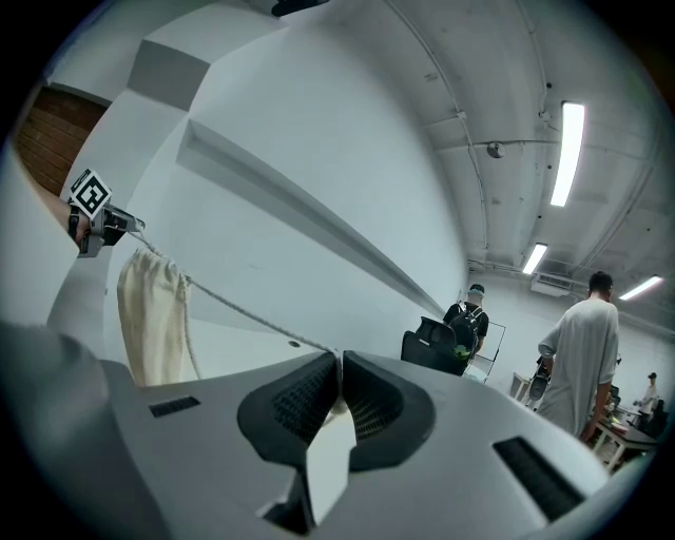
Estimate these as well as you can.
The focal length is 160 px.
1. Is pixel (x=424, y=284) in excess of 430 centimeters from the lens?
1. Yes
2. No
2
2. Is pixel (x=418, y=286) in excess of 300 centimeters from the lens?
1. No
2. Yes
1
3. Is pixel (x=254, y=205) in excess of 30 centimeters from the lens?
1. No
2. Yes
2
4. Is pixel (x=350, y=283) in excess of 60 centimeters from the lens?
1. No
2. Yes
2
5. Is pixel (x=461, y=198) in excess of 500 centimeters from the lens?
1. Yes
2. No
2
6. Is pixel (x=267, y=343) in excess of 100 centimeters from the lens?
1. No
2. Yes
1
